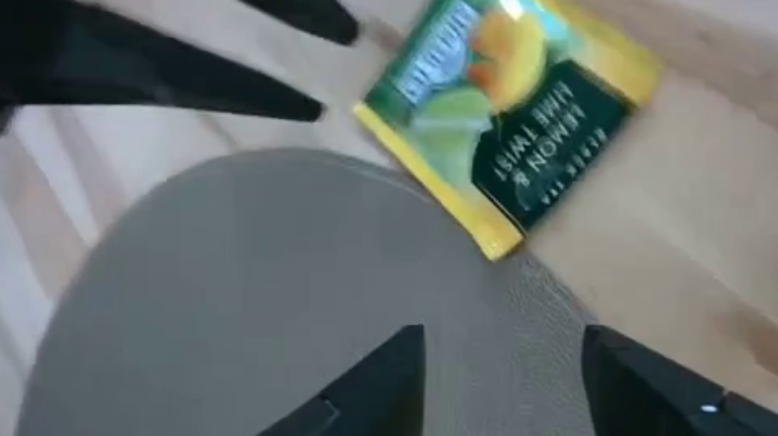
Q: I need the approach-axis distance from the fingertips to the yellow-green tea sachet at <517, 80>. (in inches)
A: It's 3 inches.
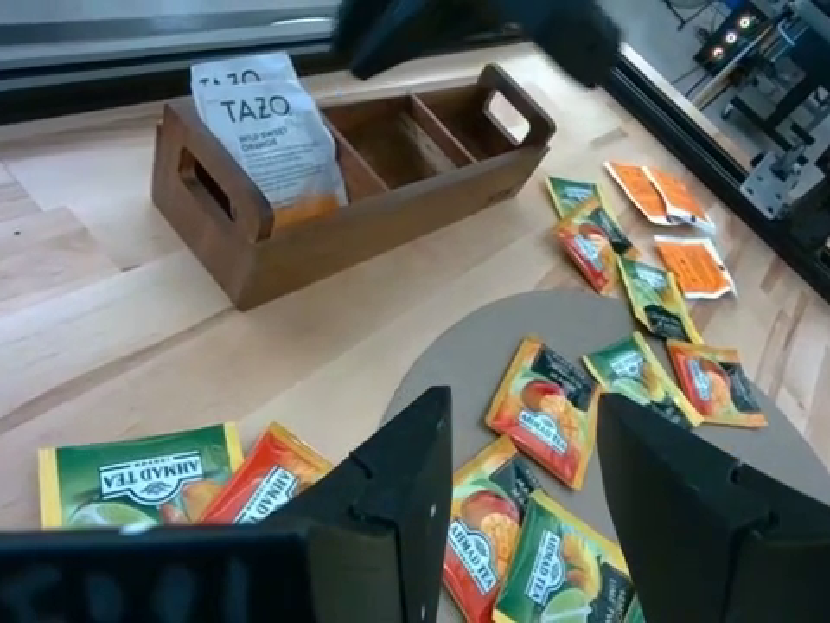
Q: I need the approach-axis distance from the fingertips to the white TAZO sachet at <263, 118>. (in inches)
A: It's 7 inches.
